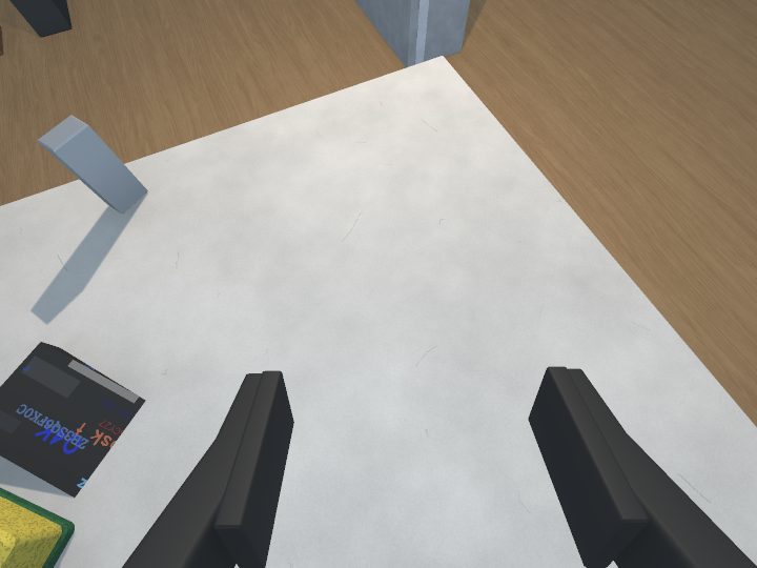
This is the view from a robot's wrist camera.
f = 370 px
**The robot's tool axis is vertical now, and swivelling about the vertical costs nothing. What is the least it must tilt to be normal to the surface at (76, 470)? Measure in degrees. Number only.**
12

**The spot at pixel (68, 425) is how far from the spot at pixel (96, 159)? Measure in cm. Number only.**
13.3

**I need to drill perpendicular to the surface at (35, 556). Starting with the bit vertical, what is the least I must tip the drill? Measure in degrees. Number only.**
90

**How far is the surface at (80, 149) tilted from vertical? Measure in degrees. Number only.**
0

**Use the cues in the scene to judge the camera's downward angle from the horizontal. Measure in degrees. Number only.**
65

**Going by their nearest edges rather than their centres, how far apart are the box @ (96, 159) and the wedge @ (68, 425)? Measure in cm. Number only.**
8.2

